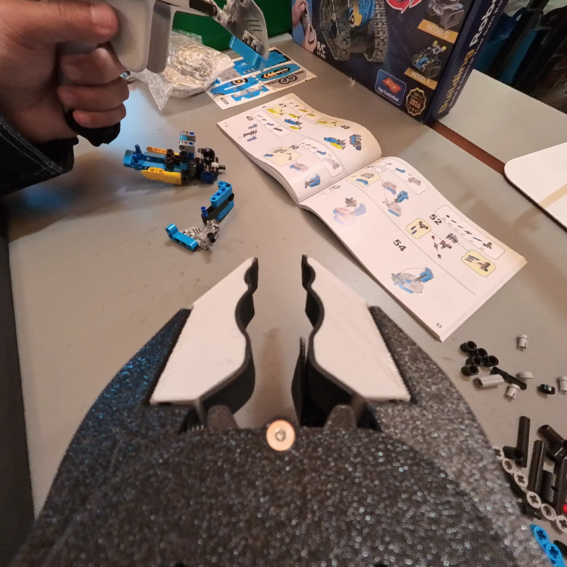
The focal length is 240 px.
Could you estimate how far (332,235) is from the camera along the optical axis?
0.788 ft

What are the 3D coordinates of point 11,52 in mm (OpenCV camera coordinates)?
(-194, -165, 169)

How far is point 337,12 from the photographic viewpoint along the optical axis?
33.7 centimetres

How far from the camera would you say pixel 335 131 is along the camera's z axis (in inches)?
11.22

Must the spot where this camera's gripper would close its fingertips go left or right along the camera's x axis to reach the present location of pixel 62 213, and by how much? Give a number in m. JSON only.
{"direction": "left", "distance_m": 0.237}

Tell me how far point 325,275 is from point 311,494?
85mm

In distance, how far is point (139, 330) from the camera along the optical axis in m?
0.20

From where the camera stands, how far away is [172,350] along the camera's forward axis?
2.99 inches

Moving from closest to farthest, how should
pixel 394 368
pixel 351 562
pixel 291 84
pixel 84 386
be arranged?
pixel 351 562 → pixel 394 368 → pixel 84 386 → pixel 291 84

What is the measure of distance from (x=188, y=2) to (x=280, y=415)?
29.3 cm

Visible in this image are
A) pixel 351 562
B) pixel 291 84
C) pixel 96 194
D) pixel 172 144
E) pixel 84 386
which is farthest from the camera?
pixel 291 84

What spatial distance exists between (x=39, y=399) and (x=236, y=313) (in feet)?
0.64

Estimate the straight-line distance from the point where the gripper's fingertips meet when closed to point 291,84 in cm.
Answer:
37.0

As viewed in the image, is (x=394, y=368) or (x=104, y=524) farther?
(x=394, y=368)

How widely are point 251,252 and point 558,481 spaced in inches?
10.42

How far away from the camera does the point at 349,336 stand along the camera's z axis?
81 millimetres

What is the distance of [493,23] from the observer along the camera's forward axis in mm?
249

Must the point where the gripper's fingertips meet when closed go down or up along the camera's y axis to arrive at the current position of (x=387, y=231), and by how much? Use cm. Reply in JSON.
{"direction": "up", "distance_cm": 3.6}

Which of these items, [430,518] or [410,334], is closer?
[430,518]

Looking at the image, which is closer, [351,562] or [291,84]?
[351,562]

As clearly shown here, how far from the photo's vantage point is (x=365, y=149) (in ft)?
0.91

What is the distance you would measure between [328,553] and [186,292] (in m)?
0.20

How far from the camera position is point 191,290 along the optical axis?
213mm

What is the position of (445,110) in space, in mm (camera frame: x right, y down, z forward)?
(219, -234, 322)

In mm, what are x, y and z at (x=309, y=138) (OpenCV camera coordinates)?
(31, -173, 285)

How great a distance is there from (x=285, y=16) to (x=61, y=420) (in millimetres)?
662

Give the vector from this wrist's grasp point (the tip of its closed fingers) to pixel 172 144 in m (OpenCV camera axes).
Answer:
(-0.144, -0.165, 0.156)
